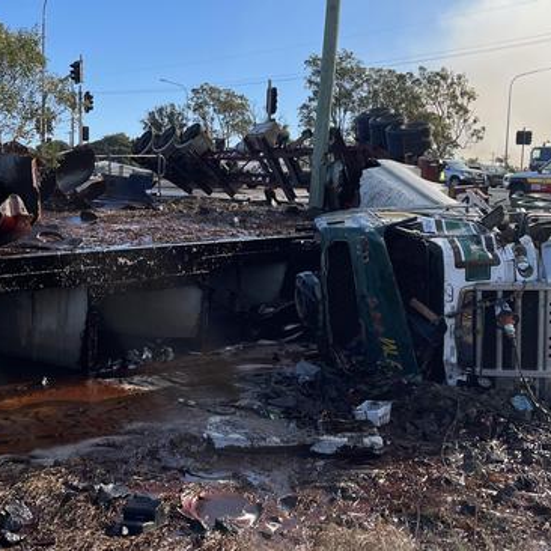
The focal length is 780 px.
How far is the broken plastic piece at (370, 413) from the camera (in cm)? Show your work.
Opposite edges: (353, 413), (391, 413)
Actual size ≈ 28.0 cm
Size in the image = 391 − 353 = 38 px
Depth = focal length × actual size ÷ size in the image = 780 × 28.0 ÷ 38 = 574.7 cm
